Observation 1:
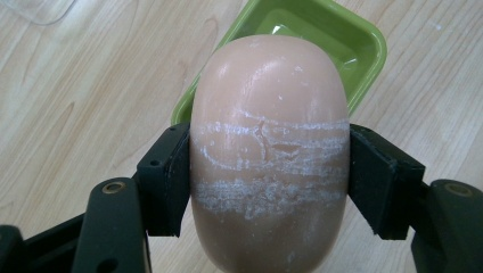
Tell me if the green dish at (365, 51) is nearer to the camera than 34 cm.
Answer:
Yes
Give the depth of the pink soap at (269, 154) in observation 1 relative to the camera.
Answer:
Around 7.4 cm
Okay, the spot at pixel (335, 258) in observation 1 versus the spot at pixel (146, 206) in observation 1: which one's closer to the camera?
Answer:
The spot at pixel (146, 206) in observation 1
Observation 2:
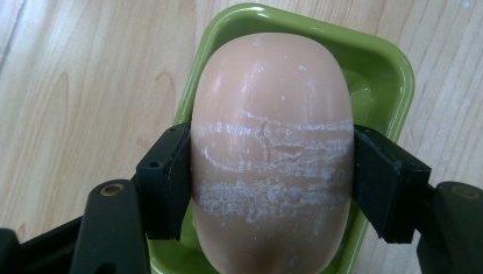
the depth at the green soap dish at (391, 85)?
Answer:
Around 10.5 cm
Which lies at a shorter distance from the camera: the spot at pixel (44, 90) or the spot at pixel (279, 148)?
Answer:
The spot at pixel (279, 148)
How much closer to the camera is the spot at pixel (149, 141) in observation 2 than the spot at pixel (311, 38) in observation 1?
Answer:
2.8 cm
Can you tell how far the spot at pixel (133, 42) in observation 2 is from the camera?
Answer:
Around 15.2 cm
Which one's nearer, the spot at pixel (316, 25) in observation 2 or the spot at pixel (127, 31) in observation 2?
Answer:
The spot at pixel (316, 25) in observation 2
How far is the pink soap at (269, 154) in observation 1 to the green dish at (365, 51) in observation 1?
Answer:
Around 12.6 cm
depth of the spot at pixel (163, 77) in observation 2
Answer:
Around 14.8 cm
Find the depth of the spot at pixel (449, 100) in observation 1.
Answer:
Around 17.6 cm
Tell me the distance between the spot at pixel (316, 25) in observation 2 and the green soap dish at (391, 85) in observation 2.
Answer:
Around 4.1 cm
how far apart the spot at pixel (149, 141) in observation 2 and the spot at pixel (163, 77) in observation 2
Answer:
Around 3.9 cm
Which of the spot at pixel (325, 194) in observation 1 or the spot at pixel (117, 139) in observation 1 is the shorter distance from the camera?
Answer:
The spot at pixel (325, 194) in observation 1
